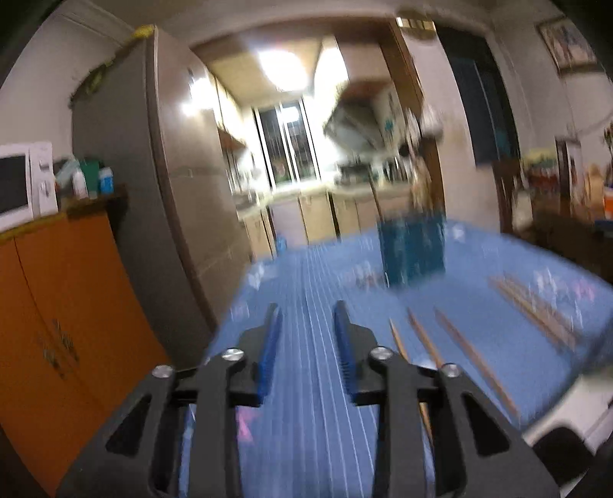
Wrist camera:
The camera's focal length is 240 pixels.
Of the surface at (197, 65) and the surface at (317, 319), is the latter farther from the camera? (Y/N)
N
Of the surface at (287, 213) and the surface at (120, 179), is the latter farther from the camera? (Y/N)
N
Of the surface at (277, 171) and the surface at (318, 348), is the latter farther from the camera? (Y/N)
N
Guess how far the surface at (418, 231) is from the lens.
I'd estimate 40.6 cm.
how far away is the surface at (317, 319) from the surface at (418, 231)
Approximately 25.0 cm.
